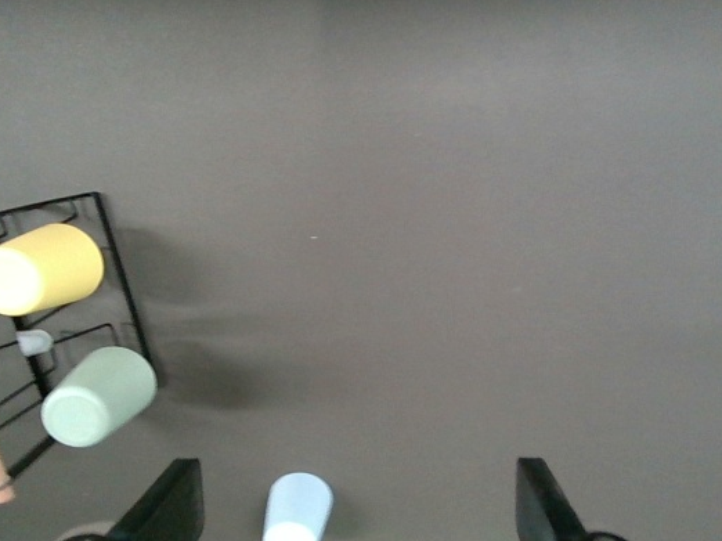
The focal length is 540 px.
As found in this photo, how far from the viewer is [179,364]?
0.625 m

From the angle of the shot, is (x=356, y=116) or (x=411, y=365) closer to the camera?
(x=356, y=116)

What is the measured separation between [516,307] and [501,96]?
9.02 inches

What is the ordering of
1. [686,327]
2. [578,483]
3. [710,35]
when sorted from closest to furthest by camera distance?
[710,35]
[686,327]
[578,483]

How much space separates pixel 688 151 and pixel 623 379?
0.266m

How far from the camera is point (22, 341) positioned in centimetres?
45.8

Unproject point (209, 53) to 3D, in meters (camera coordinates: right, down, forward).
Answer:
(-0.151, -0.217, 0.547)

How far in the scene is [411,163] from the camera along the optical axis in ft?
1.857

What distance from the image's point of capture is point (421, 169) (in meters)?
0.567

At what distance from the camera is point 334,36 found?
1.772 ft

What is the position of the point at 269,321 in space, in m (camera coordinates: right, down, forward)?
(-0.104, 0.058, 0.610)

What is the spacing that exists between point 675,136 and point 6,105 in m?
0.695

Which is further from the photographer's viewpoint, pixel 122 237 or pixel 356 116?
pixel 122 237

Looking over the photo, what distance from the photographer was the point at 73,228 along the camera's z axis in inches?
20.95

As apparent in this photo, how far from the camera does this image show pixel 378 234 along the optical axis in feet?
1.916

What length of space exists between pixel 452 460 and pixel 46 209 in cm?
54.3

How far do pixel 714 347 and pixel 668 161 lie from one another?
0.229 metres

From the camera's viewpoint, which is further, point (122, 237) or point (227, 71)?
point (122, 237)

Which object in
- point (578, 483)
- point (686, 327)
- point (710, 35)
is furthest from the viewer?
point (578, 483)

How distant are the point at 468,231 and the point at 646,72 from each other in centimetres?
24.2

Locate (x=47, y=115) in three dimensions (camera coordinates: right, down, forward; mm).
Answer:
(-322, -159, 565)

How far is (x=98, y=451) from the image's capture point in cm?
65.4

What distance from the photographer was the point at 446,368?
61.7cm
